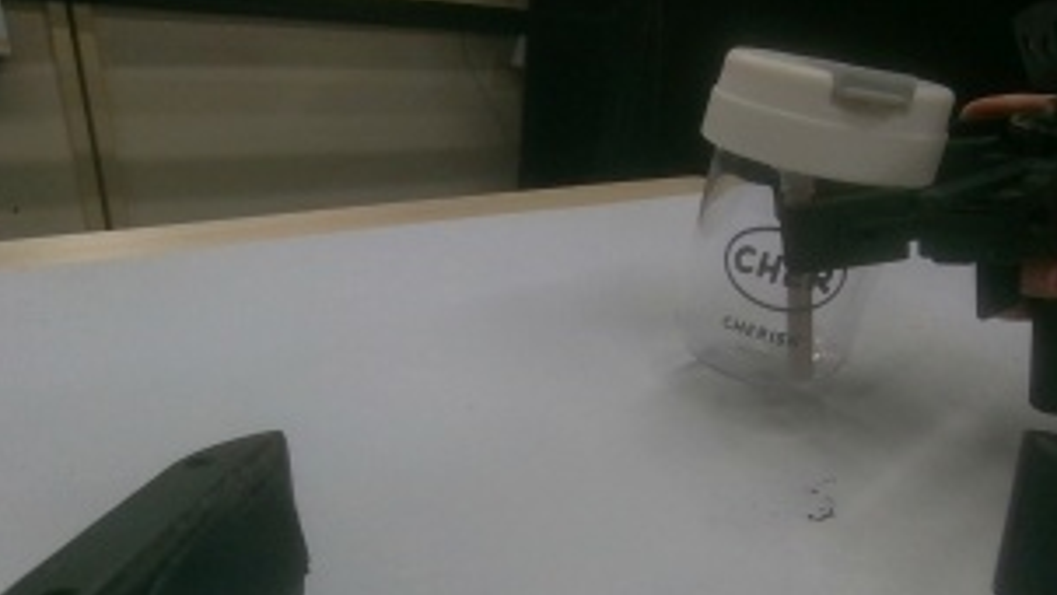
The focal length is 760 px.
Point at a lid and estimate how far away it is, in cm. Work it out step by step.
Pixel: (831, 120)
Endpoints: (712, 98), (942, 141)
Size in pixels = √((942 − 712)² + (141 − 98)²) = 234 px
True size ≈ 7.6 cm
Depth = focal length × true size ÷ size in pixels = 760 × 7.6 ÷ 234 = 24.7 cm
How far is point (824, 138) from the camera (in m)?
0.239
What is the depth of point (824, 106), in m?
0.237
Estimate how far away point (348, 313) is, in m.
0.338
